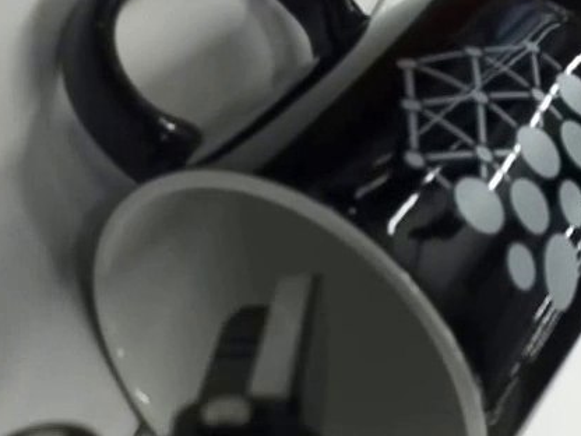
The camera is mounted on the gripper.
Operator: What's the distance from my viewpoint to the cup at x=479, y=164? Report lengths in millimetres.
Robot: 168
Operator: Say the depth of the spot at pixel x=84, y=162. Report lengths in millimetres.
Robot: 213
Operator: For this photo, is the spot at pixel x=525, y=41 or the spot at pixel x=520, y=338 closer to the camera?
Robot: spot at pixel x=520, y=338
Operator: camera to the spot at pixel x=3, y=11 distance pls
Report lengths in millimetres.
Robot: 203
Operator: What's the z-distance of the spot at pixel x=224, y=266 from the camera? Report lengths in millimetres.
Robot: 215
Operator: Estimate the camera's range to the spot at pixel x=464, y=253. Report lengths in millimetres.
Robot: 157
